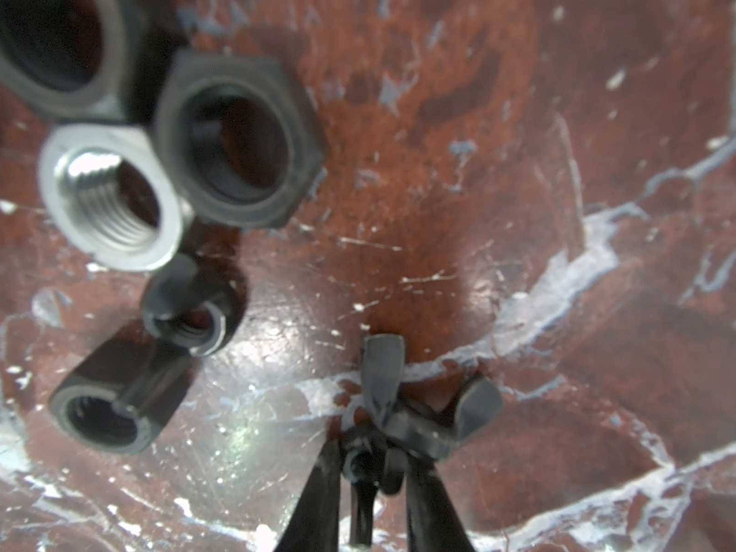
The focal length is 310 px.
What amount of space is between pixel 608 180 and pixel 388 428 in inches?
2.76

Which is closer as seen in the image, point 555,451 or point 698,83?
point 698,83

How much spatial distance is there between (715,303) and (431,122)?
3.05 inches

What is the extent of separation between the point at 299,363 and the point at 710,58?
0.099 meters

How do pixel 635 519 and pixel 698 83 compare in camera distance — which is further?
pixel 635 519

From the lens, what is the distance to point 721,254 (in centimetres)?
6.7

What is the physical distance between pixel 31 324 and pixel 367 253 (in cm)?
8.7

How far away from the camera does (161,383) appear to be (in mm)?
70

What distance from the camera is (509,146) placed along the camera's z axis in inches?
2.31

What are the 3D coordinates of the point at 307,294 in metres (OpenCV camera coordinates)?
(-0.014, 0.004, 0.073)

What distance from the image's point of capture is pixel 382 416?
0.077 metres

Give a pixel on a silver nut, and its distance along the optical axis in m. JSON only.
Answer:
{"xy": [111, 196], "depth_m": 0.061}

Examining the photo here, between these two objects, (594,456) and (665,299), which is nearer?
(665,299)

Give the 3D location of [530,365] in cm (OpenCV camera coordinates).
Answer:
(4.2, 2.2, 8.0)

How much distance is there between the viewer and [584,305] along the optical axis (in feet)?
0.238

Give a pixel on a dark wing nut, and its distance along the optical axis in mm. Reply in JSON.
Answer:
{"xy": [420, 435], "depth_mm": 76}

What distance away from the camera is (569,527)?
4.35 inches

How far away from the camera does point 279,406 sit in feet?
0.290

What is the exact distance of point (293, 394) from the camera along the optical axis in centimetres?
8.7
